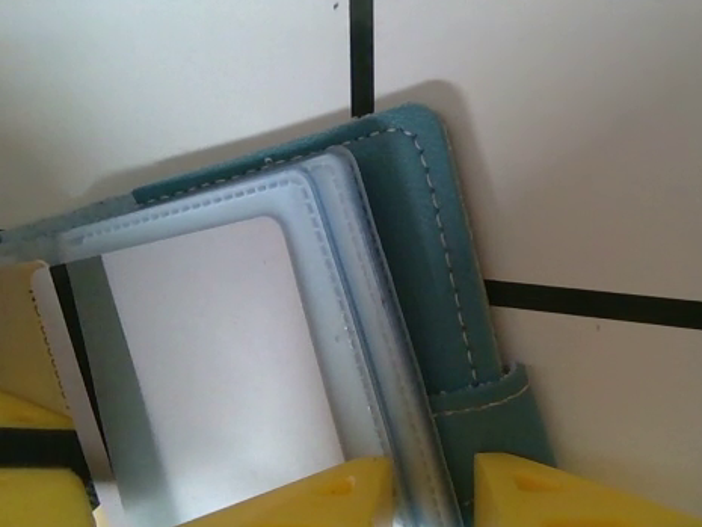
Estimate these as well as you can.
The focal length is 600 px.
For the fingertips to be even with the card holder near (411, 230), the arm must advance 0.011 m.
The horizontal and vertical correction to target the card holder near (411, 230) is 0.004 m to the left and 0.039 m up.
